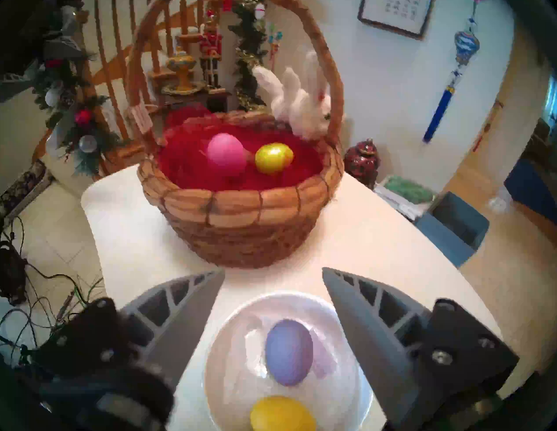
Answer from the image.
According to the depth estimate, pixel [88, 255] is 105.9 cm from the camera.
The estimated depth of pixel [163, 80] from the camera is 105.0 cm.
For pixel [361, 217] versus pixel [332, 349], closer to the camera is pixel [332, 349].
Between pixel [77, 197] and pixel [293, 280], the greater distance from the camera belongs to pixel [77, 197].
